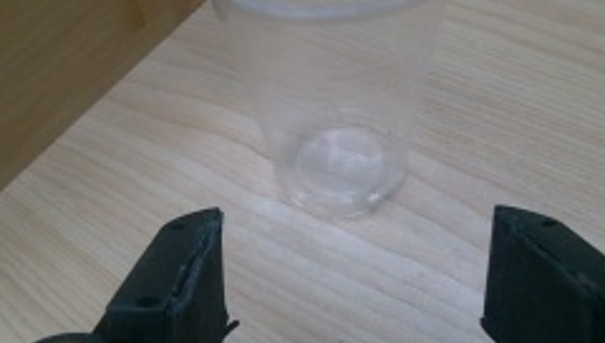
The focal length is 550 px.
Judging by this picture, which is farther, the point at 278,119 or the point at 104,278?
the point at 104,278

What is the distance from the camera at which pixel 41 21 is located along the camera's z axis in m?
0.204

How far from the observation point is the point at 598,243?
0.180m

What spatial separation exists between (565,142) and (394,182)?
0.070m

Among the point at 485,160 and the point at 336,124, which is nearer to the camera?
the point at 336,124

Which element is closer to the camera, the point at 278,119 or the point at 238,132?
the point at 278,119

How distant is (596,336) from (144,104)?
20.7cm

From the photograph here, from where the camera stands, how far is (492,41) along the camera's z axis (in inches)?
9.55

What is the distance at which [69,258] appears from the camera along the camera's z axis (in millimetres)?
195

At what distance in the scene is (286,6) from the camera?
0.127 metres

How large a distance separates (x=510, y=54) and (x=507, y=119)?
0.038m

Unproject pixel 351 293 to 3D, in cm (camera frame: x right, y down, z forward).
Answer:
(1.6, 4.0, 17.7)

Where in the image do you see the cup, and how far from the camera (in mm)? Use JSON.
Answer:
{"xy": [331, 59], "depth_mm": 140}

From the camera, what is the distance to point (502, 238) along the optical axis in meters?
0.088

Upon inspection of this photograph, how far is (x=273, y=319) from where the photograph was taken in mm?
174

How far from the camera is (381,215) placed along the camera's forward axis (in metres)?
0.195

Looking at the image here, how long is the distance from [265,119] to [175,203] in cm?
5.8

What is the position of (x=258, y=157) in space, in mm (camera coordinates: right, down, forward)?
(-17, -5, 216)
